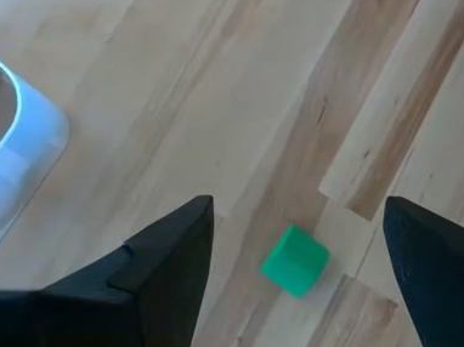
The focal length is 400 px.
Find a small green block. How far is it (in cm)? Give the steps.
Position in the image: (295, 261)
Edge pixels: (279, 286), (313, 239)
Size in the image = √((313 - 279)² + (286 - 239)²) = 58 px
True size ≈ 3.8 cm
Depth = focal length · true size / size in the image = 400 · 3.8 / 58 = 26.2 cm
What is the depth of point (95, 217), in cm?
26.1
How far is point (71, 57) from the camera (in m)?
0.271
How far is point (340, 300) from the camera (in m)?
0.269
